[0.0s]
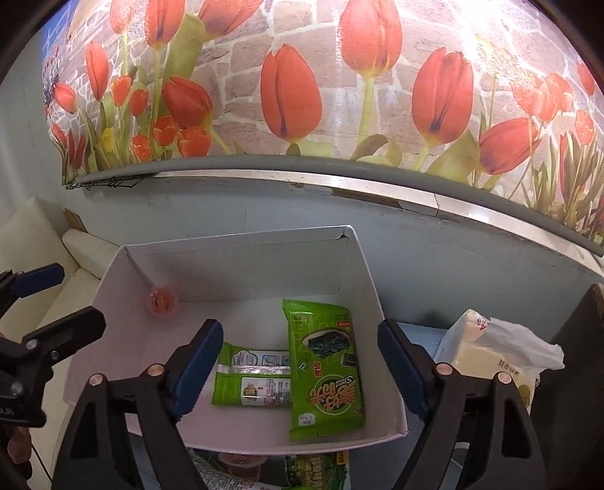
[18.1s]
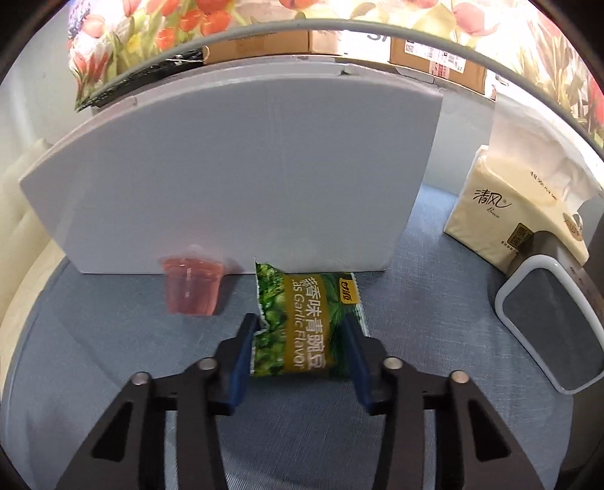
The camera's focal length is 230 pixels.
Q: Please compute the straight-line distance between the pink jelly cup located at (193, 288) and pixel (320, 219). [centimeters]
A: 8.3 cm
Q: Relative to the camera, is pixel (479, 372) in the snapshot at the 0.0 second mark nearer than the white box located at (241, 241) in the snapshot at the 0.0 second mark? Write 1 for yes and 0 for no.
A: 1
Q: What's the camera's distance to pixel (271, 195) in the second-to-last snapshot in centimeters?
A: 32.1 cm
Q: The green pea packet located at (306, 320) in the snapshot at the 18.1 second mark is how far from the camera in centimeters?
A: 11.5 cm
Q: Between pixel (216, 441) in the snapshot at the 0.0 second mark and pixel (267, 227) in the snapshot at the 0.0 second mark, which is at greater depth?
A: pixel (267, 227) in the snapshot at the 0.0 second mark
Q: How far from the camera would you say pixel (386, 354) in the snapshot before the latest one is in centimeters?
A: 9.7 cm
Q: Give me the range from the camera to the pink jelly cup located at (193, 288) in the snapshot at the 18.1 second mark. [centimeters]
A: 12.7 cm
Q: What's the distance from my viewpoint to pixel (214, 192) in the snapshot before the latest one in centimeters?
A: 34.7 cm
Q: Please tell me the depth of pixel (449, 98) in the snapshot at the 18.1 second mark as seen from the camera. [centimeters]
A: 20.8 cm
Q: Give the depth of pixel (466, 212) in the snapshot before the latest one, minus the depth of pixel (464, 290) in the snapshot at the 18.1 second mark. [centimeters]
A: 10.0 cm
